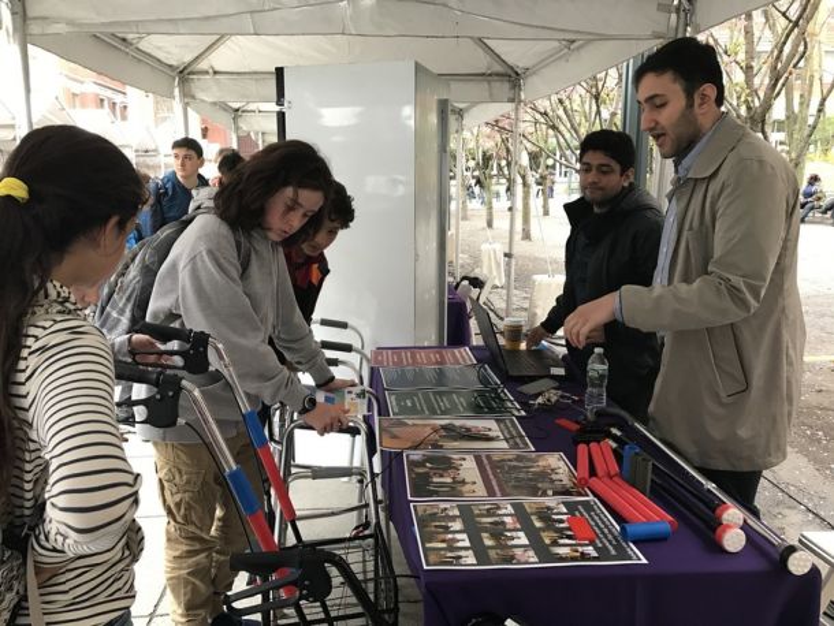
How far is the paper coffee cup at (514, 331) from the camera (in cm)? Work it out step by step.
Edge pixels: (514, 317), (512, 349)
Physical size ≈ 14.3 cm
Size in the image = √((514 - 512)² + (349 - 317)²) = 32 px
Focal length ≈ 660 px
Distance from the camera = focal length × physical size / size in the image = 660 × 14.3 / 32 = 294.9 cm
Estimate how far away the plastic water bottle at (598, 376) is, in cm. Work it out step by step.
Edge pixels: (596, 347), (592, 414)
Physical size ≈ 21.8 cm
Size in the image = √((596 - 592)² + (414 - 347)²) = 67 px
Distance from the camera = focal length × physical size / size in the image = 660 × 21.8 / 67 = 214.7 cm
